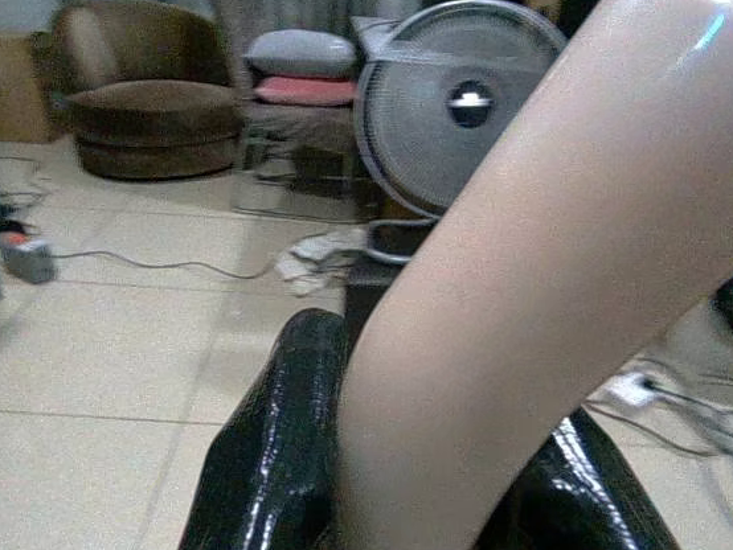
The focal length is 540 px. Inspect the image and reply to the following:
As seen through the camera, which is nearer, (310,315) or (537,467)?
(537,467)

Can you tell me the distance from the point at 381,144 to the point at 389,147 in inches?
0.63

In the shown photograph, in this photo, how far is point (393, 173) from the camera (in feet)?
3.41

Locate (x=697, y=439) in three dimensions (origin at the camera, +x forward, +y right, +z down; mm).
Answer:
(1104, 673, 335)

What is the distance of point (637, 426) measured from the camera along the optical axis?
3.690ft

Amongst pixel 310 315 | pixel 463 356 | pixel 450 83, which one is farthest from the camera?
pixel 450 83

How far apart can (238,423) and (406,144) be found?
100.5 centimetres

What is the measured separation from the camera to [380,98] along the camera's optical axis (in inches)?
40.10

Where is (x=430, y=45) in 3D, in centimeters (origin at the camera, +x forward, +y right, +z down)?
(100.7, 11.9, -42.8)

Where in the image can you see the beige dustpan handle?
(520,275)

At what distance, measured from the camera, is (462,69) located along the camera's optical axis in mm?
1005

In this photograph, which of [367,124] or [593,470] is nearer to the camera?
[593,470]

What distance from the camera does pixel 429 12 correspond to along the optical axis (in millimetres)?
1007

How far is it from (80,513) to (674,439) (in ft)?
3.69

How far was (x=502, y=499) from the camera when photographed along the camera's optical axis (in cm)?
6.1

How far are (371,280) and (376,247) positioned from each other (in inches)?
3.87

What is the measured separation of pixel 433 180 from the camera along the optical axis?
1040 millimetres

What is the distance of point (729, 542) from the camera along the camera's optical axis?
2.981 feet
